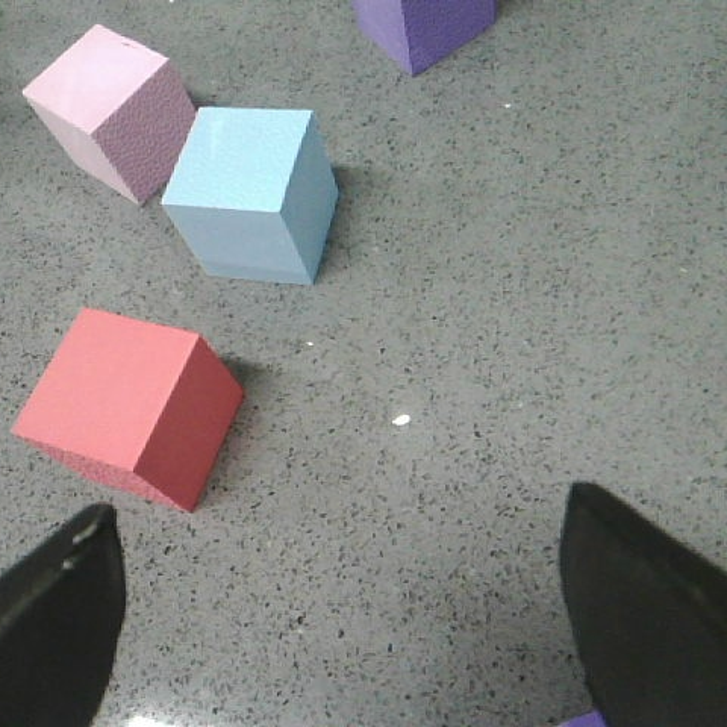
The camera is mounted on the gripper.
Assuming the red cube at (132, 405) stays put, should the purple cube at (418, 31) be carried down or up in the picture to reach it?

down

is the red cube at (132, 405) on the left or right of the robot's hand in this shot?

left

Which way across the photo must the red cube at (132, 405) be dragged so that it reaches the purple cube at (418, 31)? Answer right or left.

right

